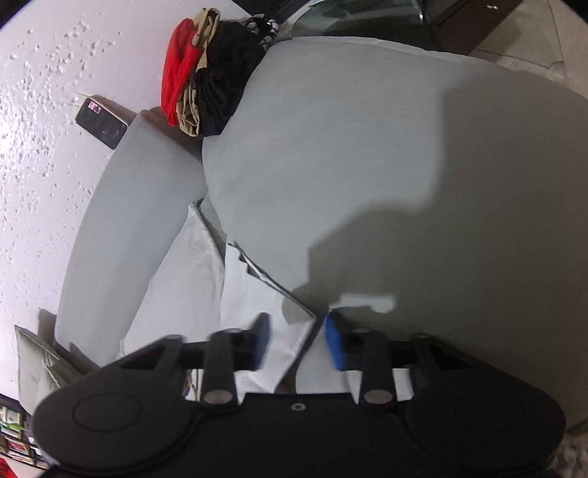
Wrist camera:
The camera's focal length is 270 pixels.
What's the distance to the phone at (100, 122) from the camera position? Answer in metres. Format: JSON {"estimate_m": 0.508}
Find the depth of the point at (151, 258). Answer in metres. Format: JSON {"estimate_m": 0.609}
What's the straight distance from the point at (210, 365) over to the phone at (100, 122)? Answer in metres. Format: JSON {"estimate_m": 0.759}
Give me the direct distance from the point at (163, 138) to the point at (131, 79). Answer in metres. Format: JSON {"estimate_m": 0.227}
